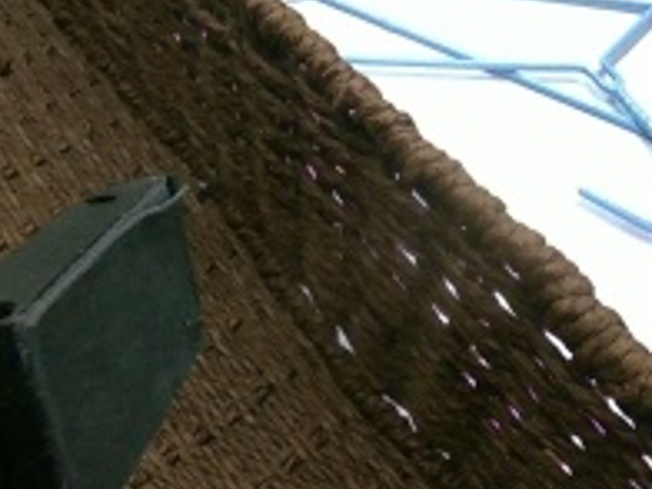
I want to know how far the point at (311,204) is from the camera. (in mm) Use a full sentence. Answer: The point at (311,204) is at a depth of 202 millimetres.
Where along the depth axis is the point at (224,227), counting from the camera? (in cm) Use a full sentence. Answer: In this image, the depth of the point at (224,227) is roughly 27.2 centimetres.
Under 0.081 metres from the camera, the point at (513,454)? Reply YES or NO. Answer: NO
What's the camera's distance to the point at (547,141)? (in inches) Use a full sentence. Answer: Relative to the camera, the point at (547,141) sits at a depth of 12.3 inches.
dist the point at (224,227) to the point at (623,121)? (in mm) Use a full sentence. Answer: The vector from the point at (224,227) to the point at (623,121) has a length of 186 millimetres.
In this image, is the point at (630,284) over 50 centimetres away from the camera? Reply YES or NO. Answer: NO
